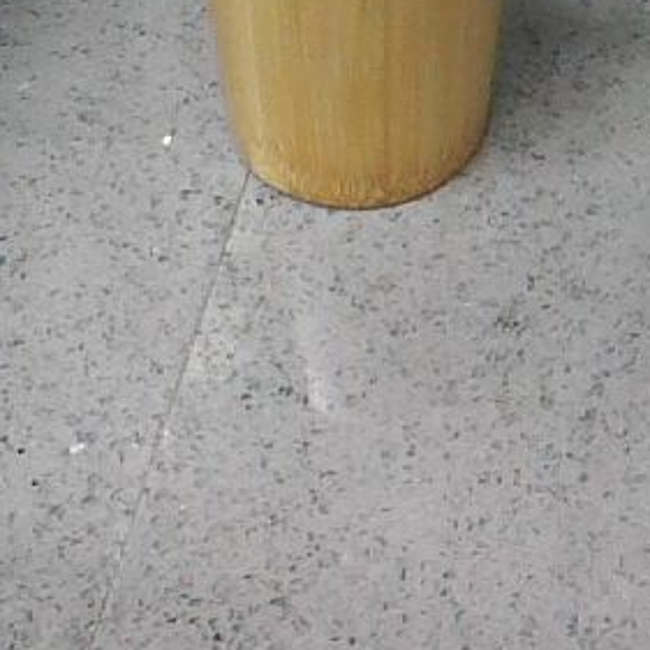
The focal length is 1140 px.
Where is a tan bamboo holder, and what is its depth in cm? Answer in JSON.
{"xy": [352, 1], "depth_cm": 27.0}
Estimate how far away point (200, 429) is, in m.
0.298
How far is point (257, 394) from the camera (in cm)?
30.2
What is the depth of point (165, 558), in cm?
28.0
